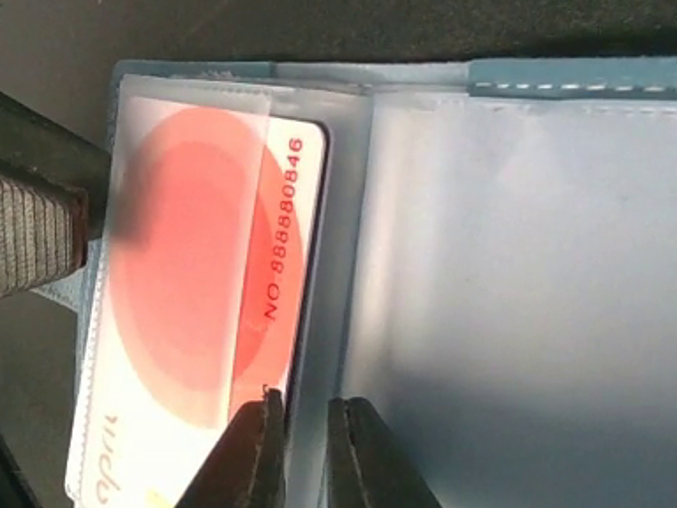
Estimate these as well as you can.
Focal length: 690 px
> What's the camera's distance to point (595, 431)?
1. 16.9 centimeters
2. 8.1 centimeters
2
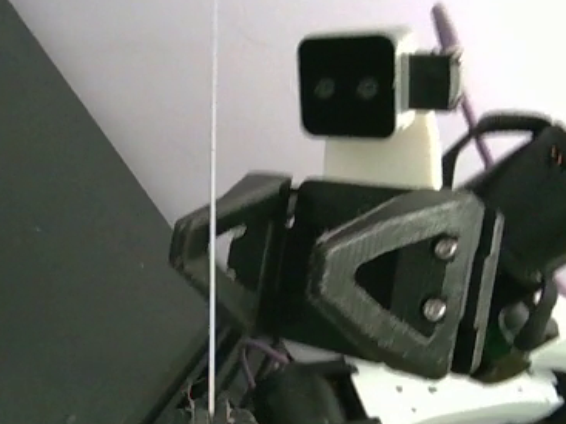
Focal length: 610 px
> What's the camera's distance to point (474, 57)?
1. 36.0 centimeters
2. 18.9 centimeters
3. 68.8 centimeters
3
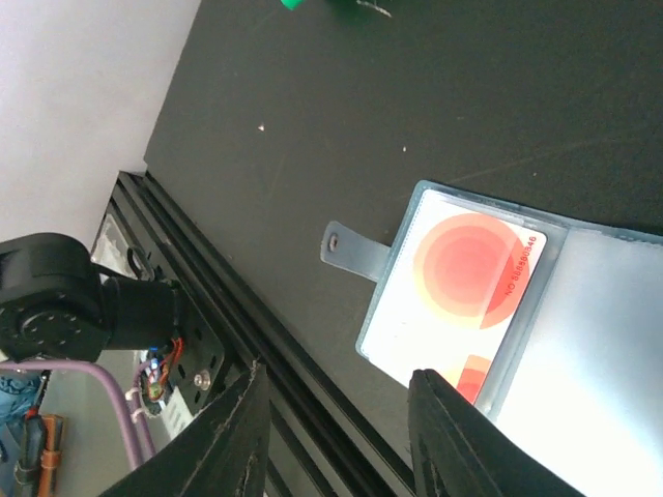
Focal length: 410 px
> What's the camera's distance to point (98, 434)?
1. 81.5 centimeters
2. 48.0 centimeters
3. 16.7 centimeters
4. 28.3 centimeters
2
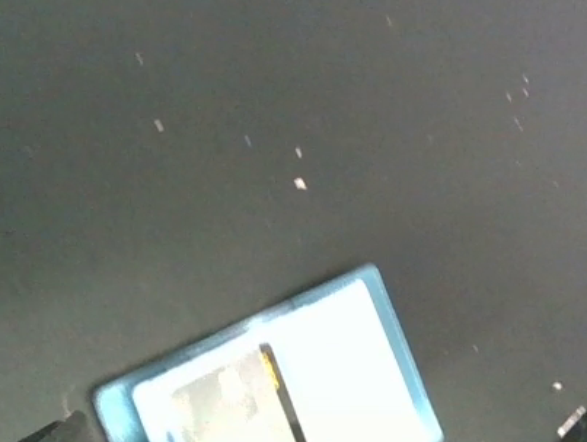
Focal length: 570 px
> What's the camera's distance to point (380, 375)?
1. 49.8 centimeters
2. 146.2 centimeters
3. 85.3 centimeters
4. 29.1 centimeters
4
